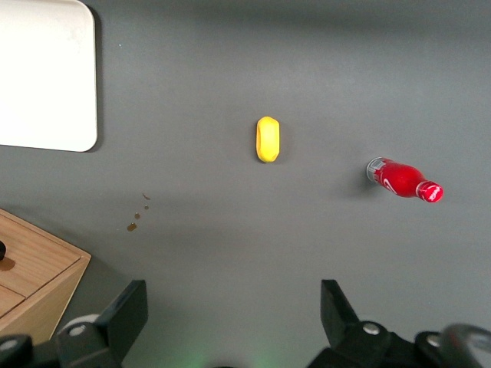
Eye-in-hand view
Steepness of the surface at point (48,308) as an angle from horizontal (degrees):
85 deg
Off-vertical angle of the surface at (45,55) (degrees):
90 deg
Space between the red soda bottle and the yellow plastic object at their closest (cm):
18 centimetres
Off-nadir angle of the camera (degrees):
12 deg
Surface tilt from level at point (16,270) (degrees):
83 deg
